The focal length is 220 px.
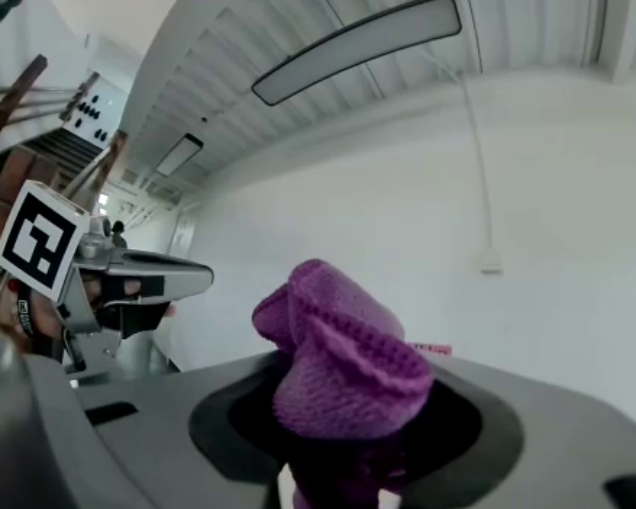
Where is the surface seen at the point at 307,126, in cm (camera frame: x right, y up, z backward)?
(-11.8, 114.0, -180.1)

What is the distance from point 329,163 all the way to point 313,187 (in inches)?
8.20

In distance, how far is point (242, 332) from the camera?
5.011 feet

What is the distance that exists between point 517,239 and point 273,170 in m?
1.870

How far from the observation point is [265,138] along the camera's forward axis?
2.119 meters

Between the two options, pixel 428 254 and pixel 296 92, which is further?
pixel 296 92

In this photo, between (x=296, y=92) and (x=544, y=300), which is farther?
(x=296, y=92)

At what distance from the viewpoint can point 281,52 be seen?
1.160 meters

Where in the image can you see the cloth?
(342, 370)

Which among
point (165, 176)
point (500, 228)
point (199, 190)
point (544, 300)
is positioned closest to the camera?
point (544, 300)

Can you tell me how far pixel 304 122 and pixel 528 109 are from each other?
1.699 meters

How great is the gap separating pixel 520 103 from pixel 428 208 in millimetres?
824

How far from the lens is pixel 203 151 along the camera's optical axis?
2.524m

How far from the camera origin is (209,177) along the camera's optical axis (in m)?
3.052

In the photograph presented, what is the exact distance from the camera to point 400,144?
1127 mm

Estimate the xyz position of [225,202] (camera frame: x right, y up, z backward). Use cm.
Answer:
(-103.8, 56.5, -235.2)

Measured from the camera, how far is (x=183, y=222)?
126.57 inches

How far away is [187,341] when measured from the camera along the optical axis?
207.2 centimetres
